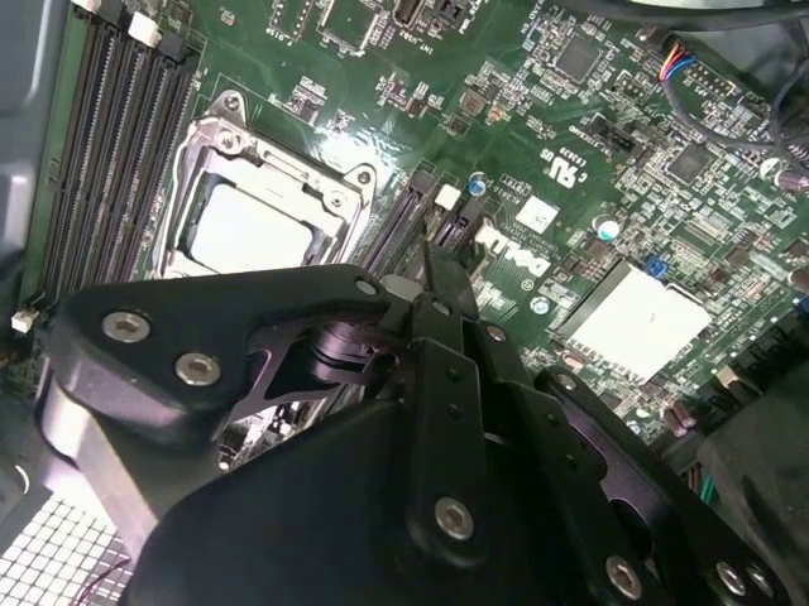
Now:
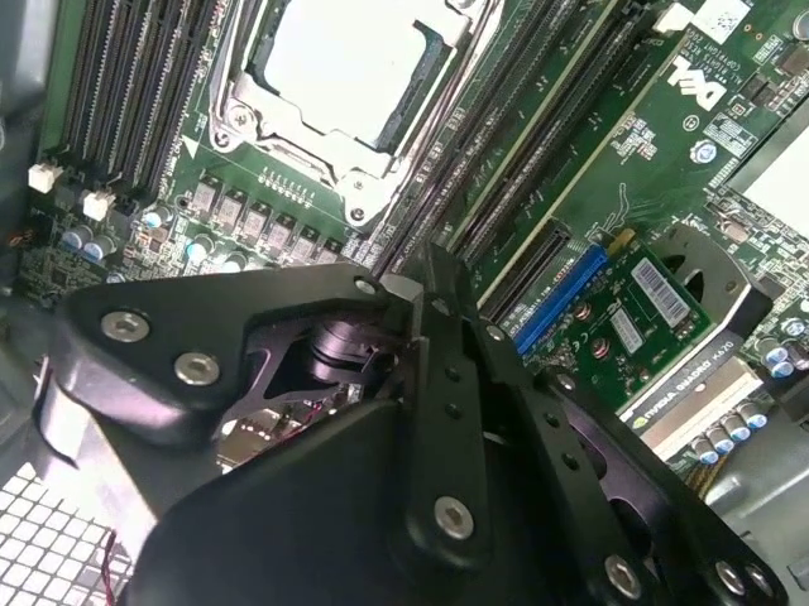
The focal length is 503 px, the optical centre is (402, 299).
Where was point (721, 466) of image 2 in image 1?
hidden
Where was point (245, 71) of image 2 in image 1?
[177, 248]
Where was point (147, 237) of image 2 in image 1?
hidden
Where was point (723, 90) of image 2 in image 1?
[548, 263]
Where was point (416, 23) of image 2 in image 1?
[303, 221]
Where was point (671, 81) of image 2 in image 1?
[507, 257]
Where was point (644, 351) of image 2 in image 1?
hidden
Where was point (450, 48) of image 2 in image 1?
[331, 238]
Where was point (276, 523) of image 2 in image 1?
on the gripper
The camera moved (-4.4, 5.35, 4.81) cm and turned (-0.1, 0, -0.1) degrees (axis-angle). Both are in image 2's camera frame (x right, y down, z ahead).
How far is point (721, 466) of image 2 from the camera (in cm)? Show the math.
Match in image 1: hidden, so can't triangulate
Depth ≈ 23.6 cm
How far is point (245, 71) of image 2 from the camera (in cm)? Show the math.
Match in image 1: (177, 248)
Lens distortion: small
Without the rotation = (177, 248) rotated by (0.1, 0, 0.1) degrees = (177, 247)
Parallax in y = 247 − 71 = 176 px
Pixels from centre = 247 − 299 = -52 px
Depth = (focal length × move down − pixels from centre × move ahead) ÷ parallax = (503 × 5.35 − (-52) × 4.81) ÷ 176 = (2691.05 − (-250.12)) ÷ 176 = 2941.17 ÷ 176 = 16.7 cm
